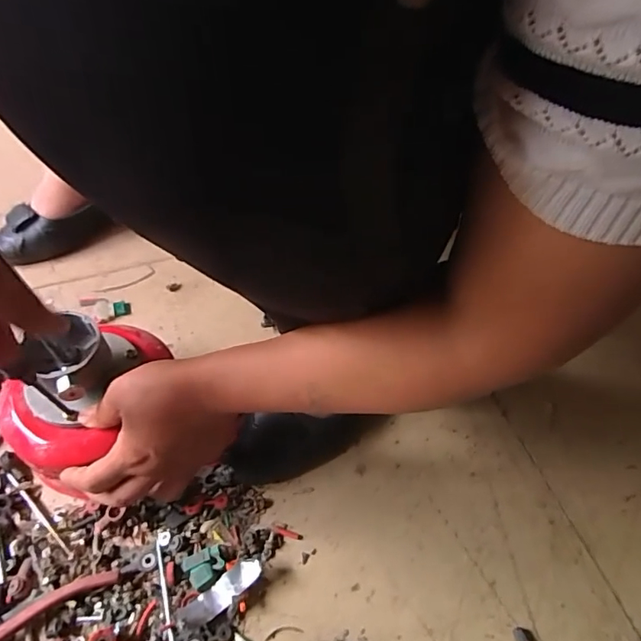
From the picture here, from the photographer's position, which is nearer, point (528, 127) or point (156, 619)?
point (528, 127)

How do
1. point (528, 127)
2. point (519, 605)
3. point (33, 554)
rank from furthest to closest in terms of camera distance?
1. point (33, 554)
2. point (519, 605)
3. point (528, 127)

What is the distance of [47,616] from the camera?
377mm

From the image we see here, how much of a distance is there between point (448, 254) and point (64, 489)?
1.313ft

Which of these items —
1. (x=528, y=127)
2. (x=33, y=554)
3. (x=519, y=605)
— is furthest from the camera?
(x=33, y=554)

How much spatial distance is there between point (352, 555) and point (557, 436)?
0.777 ft

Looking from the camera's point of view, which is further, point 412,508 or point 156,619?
point 412,508

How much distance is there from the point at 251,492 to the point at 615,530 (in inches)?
12.94

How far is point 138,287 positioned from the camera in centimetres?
59.3

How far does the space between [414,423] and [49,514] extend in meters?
0.338

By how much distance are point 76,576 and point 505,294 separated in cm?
40.2

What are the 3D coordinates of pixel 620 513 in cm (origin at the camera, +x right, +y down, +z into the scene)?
(27.6, 17.8, 40.7)

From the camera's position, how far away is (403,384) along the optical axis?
0.239m

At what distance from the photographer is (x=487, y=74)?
145 millimetres

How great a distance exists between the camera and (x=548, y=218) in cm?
15.3

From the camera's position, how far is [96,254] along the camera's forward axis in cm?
61.1

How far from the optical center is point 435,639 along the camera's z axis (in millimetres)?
349

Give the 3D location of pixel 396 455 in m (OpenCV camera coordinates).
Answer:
(0.075, 0.132, 0.452)

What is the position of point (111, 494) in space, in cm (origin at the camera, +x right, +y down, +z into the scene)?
(-15.7, 13.4, 37.0)

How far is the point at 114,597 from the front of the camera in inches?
14.84

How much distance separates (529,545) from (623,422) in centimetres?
18.1

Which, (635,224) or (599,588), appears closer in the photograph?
(635,224)

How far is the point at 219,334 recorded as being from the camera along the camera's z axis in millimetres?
544
